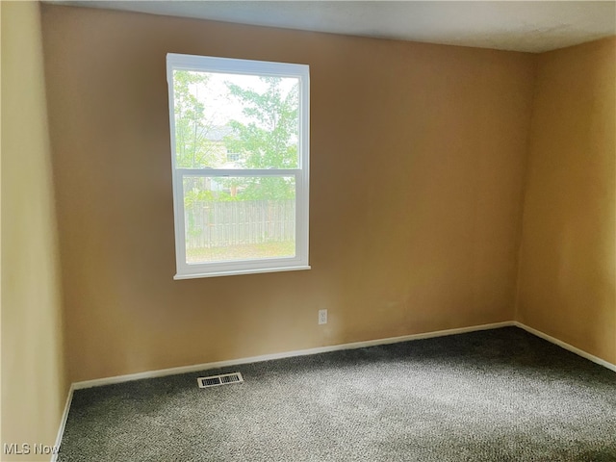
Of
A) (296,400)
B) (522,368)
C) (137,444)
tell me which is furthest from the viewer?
(522,368)

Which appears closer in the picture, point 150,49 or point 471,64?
point 150,49

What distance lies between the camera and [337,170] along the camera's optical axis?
3.17 meters

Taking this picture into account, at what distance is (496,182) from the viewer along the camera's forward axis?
3648 millimetres

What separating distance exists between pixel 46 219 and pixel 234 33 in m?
1.57

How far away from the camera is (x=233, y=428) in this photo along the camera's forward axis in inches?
94.3

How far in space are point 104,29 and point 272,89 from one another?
1057 mm

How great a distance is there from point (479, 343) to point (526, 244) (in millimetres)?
957

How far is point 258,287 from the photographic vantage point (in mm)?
3113

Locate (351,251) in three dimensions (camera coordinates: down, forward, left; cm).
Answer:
(16, 331, -33)

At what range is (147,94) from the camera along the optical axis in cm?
269

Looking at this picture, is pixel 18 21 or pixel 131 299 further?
pixel 131 299

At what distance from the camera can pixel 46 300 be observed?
86.2 inches

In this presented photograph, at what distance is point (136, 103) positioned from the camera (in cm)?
268

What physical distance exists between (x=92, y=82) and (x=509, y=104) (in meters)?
3.06

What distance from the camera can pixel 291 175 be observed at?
3.10 m

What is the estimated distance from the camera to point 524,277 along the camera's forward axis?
3.84 m

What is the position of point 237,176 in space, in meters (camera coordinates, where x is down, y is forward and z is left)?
(-0.37, 2.97, 0.48)

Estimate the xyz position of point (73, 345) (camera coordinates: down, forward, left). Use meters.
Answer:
(0.71, 2.76, 1.46)

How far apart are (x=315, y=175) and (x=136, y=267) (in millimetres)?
1338

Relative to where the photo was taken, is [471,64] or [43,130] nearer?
[43,130]

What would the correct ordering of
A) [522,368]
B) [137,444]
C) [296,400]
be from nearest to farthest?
[137,444] < [296,400] < [522,368]

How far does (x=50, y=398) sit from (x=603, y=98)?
12.7 ft
